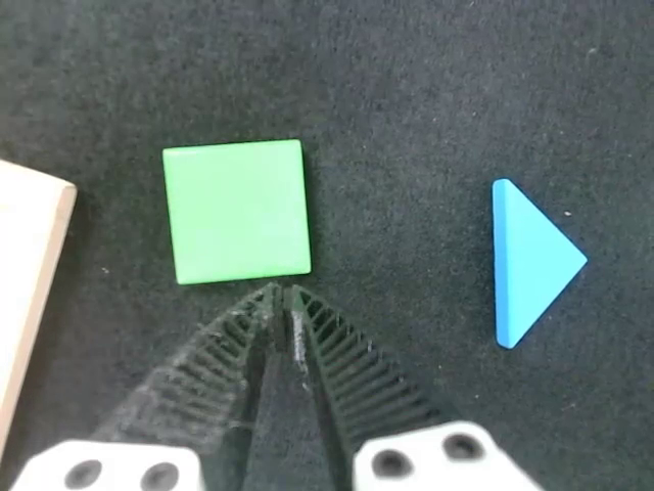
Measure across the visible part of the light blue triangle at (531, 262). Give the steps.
Actual size: about 2.5 cm
Opposite edges: (494, 263), (587, 261)
Apparent size = sqrt((587 - 494)^2 + (263 - 261)^2) = 93 px
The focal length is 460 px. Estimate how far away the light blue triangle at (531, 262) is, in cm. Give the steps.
Depth = focal length * actual size / apparent size = 460 * 2.5 / 93 = 12.4 cm
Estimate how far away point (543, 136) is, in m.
0.137
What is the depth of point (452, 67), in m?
0.132
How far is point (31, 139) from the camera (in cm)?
12.5
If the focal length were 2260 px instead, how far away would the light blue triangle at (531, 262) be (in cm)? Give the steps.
Depth = focal length * actual size / apparent size = 2260 * 2.5 / 93 = 60.8 cm
